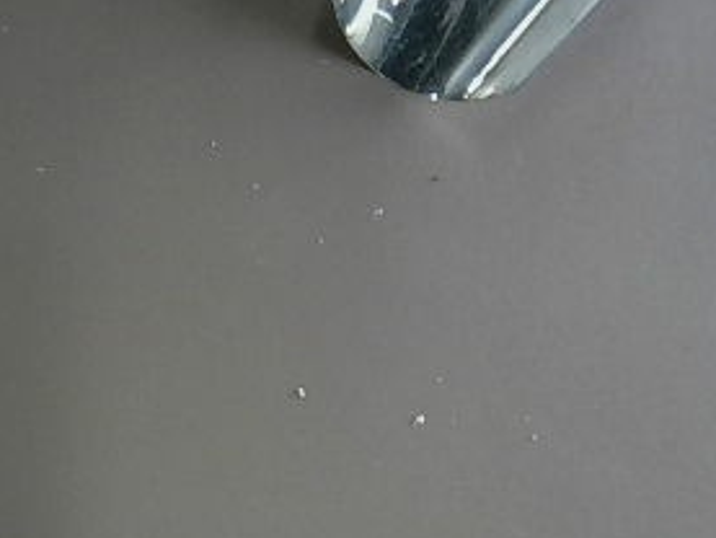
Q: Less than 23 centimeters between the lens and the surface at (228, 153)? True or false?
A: false
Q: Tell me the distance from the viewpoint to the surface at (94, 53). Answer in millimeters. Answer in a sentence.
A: In camera coordinates, the surface at (94, 53) has a depth of 376 millimeters.
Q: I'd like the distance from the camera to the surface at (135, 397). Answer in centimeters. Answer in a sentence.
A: The surface at (135, 397) sits 37.5 centimeters from the camera.
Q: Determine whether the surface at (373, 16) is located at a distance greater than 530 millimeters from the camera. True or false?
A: false
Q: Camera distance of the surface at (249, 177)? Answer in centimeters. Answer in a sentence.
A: Measured from the camera, the surface at (249, 177) is 38.0 centimeters away.
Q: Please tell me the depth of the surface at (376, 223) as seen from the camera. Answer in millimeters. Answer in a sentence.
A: Relative to the camera, the surface at (376, 223) sits at a depth of 384 millimeters.
